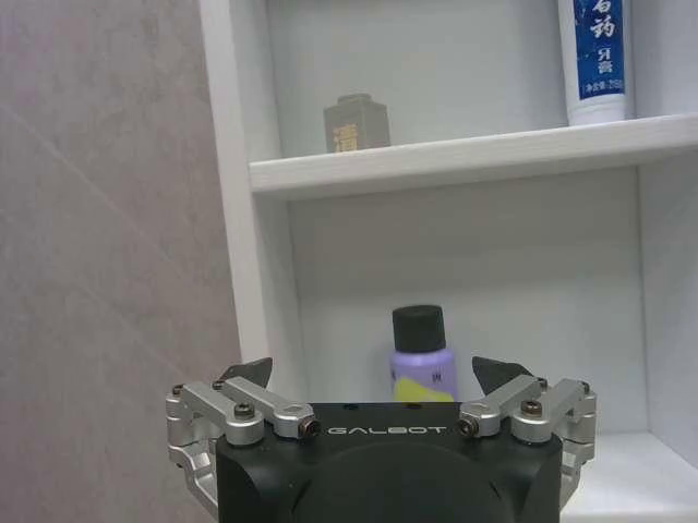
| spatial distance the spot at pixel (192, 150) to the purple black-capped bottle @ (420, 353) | 8.8 inches. |
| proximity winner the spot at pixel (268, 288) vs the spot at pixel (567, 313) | The spot at pixel (268, 288). |
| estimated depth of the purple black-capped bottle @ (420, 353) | 10.8 inches. |
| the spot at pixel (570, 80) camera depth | 11.0 inches. |
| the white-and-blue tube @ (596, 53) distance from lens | 10.5 inches. |
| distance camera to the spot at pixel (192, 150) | 12.5 inches. |
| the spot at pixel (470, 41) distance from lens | 12.1 inches. |
